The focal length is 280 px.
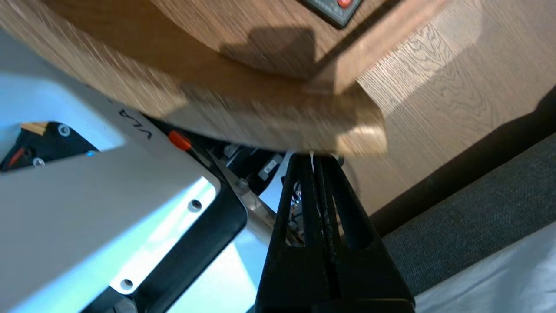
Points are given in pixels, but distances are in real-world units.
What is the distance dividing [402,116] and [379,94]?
8.5cm

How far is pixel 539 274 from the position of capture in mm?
374

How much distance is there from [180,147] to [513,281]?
1.570ft

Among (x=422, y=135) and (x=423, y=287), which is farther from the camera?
(x=422, y=135)

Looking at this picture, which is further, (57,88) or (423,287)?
(423,287)

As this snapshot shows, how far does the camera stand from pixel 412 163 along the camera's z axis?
2.510 ft

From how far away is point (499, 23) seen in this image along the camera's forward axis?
647 mm

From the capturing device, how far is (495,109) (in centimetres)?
69.4

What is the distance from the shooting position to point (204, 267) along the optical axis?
9.24 inches

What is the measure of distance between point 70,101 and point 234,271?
177mm

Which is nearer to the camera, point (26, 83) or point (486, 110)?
point (26, 83)

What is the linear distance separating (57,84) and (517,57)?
34.54 inches

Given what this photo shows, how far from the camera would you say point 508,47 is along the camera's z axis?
2.151 ft

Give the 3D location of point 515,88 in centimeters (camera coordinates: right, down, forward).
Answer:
(57.8, -16.8, 67.5)

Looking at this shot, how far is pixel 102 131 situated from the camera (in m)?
0.20

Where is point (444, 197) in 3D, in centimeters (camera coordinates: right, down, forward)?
(46.3, 11.1, 77.5)

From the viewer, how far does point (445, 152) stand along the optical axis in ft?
2.44

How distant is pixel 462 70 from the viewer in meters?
0.68

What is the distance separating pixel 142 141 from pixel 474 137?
2.612 ft

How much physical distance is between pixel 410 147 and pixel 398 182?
0.11 metres

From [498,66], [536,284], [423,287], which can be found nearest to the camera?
[536,284]

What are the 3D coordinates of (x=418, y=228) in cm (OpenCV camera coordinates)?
(32.5, 16.5, 64.7)

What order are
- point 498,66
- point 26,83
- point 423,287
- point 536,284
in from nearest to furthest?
point 26,83
point 536,284
point 423,287
point 498,66
